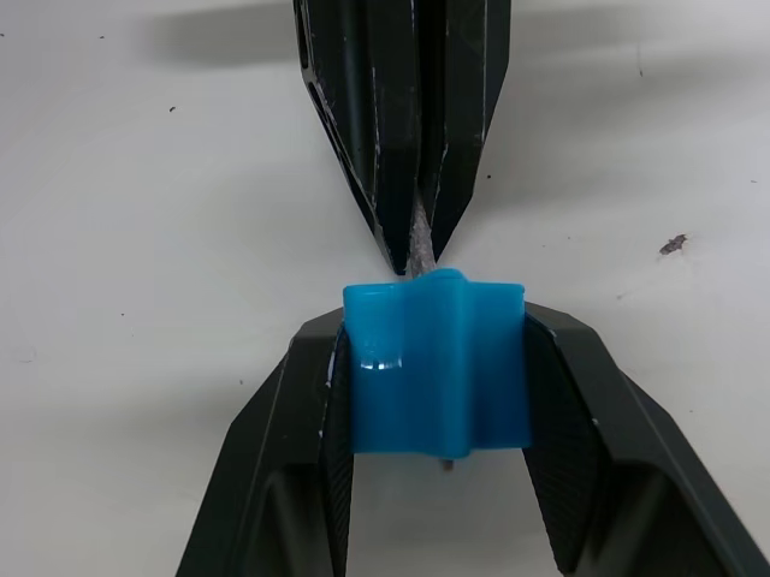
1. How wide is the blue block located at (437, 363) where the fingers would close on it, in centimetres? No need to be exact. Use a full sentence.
The span of the blue block located at (437, 363) from edge to edge is 3 cm.
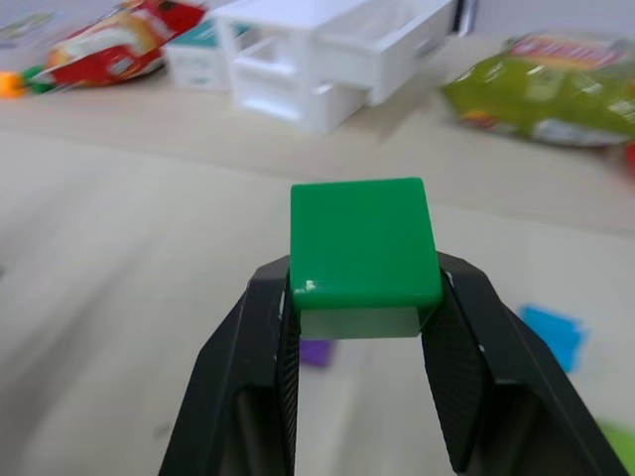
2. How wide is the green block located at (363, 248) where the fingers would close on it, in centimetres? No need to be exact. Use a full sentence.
The span of the green block located at (363, 248) from edge to edge is 3 cm.
